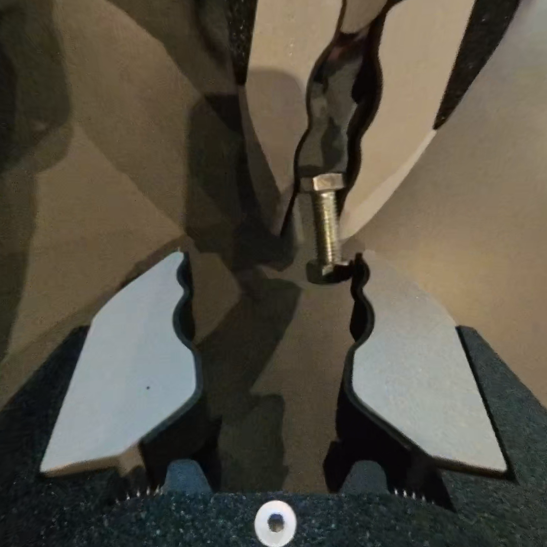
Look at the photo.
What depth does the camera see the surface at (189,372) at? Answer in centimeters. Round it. approx. 8 centimeters
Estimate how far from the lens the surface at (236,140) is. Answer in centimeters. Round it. approx. 17 centimeters
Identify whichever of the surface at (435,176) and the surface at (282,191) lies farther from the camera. the surface at (435,176)
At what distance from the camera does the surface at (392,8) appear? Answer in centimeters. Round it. approx. 11 centimeters
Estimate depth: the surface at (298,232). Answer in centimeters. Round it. approx. 17 centimeters
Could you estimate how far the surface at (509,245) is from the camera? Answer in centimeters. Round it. approx. 20 centimeters
